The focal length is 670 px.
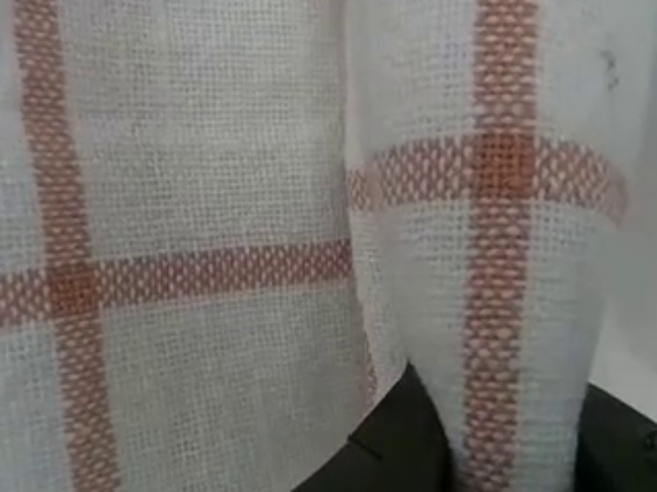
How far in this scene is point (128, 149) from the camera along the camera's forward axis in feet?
0.360

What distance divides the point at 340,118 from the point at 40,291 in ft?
0.177

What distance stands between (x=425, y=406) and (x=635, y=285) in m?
0.081

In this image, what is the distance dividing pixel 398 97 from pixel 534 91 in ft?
0.056

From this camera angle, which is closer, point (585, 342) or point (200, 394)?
point (585, 342)

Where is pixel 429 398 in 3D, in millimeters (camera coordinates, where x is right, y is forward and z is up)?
(13, 83, -19)

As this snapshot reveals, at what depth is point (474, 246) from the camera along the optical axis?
77mm

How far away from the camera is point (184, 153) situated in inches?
4.40

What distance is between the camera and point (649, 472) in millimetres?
62

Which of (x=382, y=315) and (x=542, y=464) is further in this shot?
(x=382, y=315)

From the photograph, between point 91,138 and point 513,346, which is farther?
point 91,138

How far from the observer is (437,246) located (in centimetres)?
8.0

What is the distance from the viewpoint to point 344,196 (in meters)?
0.117

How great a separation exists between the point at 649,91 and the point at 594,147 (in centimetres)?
7.3

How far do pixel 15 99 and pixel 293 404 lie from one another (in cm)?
6.3

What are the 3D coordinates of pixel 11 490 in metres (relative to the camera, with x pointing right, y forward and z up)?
(-0.046, 0.104, -0.036)

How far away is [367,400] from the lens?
4.69 inches

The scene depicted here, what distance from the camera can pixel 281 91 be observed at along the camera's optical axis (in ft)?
0.375

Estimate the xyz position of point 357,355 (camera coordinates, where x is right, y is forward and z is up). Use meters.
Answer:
(0.005, 0.118, -0.019)

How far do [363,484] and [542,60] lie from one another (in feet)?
0.173

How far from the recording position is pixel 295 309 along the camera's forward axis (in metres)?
0.116
